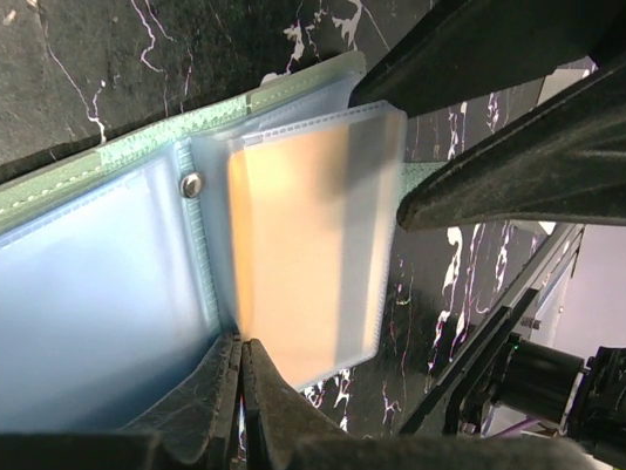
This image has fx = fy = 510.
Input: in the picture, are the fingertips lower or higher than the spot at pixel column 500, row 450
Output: higher
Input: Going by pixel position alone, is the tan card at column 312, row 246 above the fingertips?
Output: yes
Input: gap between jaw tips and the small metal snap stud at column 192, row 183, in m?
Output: ~0.053 m
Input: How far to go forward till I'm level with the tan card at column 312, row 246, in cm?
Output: ~2.0 cm
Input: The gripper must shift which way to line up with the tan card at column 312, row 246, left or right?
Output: right
